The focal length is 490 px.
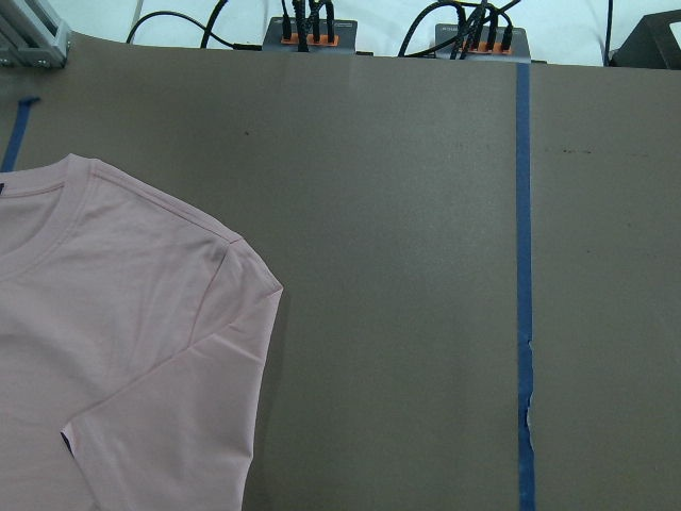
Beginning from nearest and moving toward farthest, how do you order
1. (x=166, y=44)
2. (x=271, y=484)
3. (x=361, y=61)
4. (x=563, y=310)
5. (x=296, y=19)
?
(x=271, y=484), (x=563, y=310), (x=361, y=61), (x=296, y=19), (x=166, y=44)

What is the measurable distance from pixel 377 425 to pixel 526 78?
0.958 feet

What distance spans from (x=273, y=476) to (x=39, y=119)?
33.3 cm

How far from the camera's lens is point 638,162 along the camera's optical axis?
0.37 meters

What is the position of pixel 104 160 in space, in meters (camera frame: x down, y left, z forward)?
(-0.074, 0.186, 0.386)

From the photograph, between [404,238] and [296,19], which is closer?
[404,238]

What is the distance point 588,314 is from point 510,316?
54 millimetres

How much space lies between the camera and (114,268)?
36.0cm

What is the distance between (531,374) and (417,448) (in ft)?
0.30

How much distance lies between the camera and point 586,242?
0.35 m

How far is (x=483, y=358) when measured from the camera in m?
0.33

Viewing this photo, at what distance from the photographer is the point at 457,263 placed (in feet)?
1.16

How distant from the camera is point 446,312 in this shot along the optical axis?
0.34m

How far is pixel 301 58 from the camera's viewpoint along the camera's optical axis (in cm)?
40.8

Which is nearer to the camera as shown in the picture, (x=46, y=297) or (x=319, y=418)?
(x=319, y=418)

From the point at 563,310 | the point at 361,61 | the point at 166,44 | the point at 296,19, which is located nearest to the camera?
the point at 563,310

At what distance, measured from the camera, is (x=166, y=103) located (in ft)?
1.31

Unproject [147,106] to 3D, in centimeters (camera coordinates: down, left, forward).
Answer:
(-11.9, 15.8, 39.9)

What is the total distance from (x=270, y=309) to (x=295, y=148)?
0.13 m

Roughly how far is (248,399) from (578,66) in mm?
362

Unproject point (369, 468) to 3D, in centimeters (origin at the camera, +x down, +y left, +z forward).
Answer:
(13.8, -1.8, 31.6)

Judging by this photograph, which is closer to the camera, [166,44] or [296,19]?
[296,19]

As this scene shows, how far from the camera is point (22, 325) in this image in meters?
0.35
